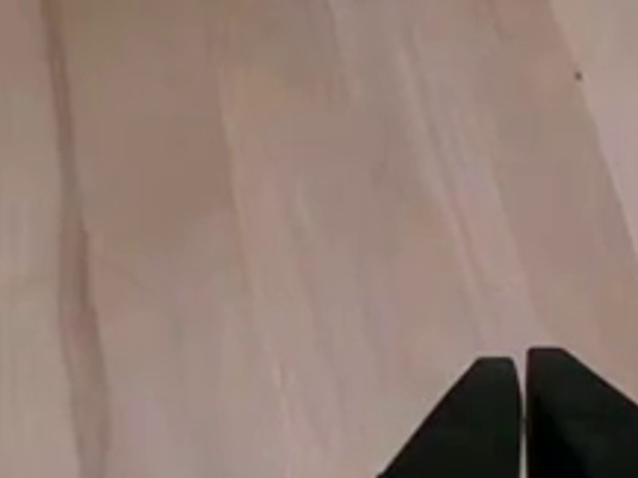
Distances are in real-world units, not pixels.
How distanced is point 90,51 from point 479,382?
261 mm

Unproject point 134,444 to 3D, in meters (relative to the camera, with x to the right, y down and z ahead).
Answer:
(-0.051, 0.058, 0.279)

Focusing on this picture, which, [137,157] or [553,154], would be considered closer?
[137,157]

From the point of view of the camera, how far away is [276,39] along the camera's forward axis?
0.344 meters

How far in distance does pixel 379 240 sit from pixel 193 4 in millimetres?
107

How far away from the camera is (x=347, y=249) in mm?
317

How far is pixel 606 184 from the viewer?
1.149ft

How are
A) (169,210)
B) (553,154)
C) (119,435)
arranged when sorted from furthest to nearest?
(553,154) → (169,210) → (119,435)

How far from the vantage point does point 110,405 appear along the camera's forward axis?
282 millimetres

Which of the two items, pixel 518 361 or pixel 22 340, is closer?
pixel 22 340

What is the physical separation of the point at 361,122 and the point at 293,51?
3.5cm

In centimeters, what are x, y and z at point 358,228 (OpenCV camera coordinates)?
(1.4, -0.4, 32.1)

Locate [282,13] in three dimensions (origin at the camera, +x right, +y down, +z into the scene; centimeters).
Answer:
(-1.2, -8.2, 34.9)

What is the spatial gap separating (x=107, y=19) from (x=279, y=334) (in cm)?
12.3

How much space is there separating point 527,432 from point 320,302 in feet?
0.730

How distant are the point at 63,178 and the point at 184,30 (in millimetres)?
69

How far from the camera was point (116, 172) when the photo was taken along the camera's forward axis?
0.311 meters

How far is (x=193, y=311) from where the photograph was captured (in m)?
0.298

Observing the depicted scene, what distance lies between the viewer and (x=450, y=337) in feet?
1.025

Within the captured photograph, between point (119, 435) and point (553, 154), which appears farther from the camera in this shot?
point (553, 154)

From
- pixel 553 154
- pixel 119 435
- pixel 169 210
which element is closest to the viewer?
pixel 119 435

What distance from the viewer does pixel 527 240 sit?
333 mm

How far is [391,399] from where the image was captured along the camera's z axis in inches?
11.82
